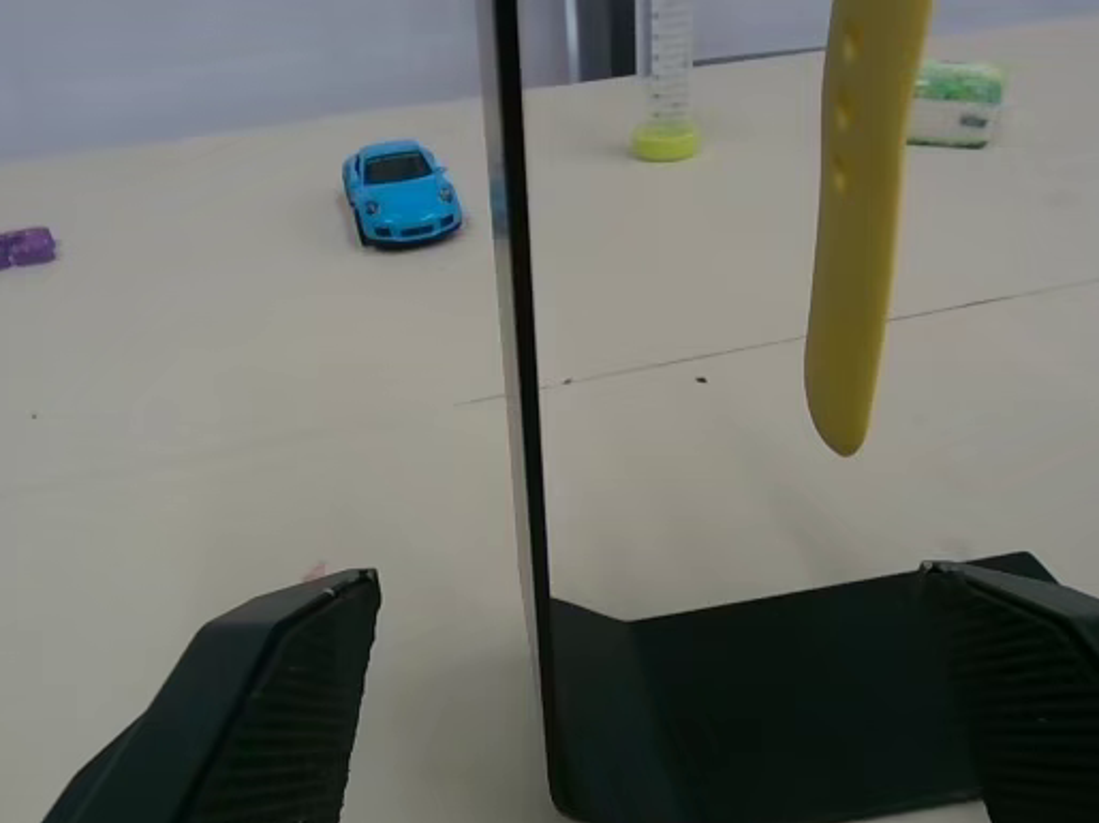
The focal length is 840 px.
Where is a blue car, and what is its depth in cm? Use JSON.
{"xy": [405, 187], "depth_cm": 36.9}
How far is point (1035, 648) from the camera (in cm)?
7.8
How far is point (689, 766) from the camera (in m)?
0.148
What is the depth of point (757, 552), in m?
0.197
